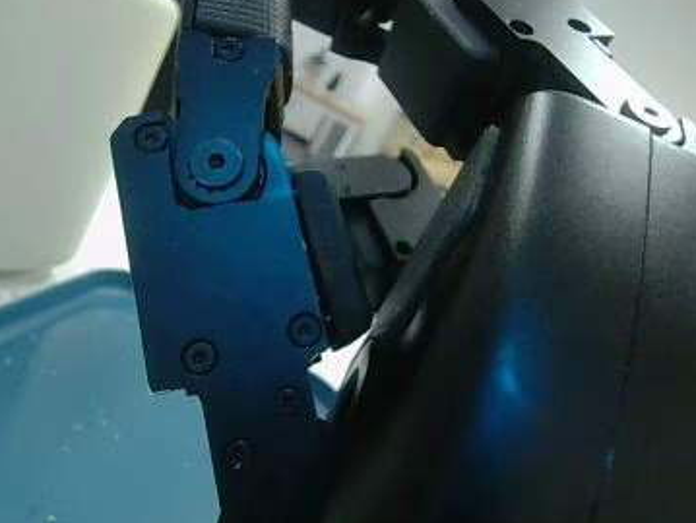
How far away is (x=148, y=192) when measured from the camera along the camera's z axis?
78 mm

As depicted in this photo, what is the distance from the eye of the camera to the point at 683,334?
0.06 metres

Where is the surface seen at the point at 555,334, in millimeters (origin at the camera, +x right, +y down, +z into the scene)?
(22, 8, 61)

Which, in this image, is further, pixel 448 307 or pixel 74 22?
pixel 74 22

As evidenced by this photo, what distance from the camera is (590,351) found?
2.41 inches

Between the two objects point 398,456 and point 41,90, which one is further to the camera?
point 41,90

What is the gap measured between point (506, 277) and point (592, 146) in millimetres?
23

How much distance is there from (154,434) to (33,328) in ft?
0.25

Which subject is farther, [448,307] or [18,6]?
[18,6]

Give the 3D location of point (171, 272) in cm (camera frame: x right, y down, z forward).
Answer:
(-2.3, 0.1, 7.7)

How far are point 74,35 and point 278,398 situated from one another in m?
0.24

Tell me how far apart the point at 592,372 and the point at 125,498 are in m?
0.20

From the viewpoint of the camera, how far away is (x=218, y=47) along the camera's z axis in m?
0.08

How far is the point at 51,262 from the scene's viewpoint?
1.021ft

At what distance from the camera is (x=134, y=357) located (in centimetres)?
29.5

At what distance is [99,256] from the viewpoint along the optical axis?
1.220 feet

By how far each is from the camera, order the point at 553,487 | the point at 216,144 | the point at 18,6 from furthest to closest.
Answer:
1. the point at 18,6
2. the point at 216,144
3. the point at 553,487

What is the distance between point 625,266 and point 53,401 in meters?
0.24

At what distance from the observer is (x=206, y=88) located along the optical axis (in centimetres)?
7.9

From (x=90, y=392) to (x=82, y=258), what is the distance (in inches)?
4.96

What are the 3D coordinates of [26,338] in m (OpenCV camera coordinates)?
(-0.144, 0.034, 0.263)

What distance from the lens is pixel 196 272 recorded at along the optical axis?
77 mm

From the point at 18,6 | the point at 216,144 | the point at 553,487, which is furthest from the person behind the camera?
the point at 18,6
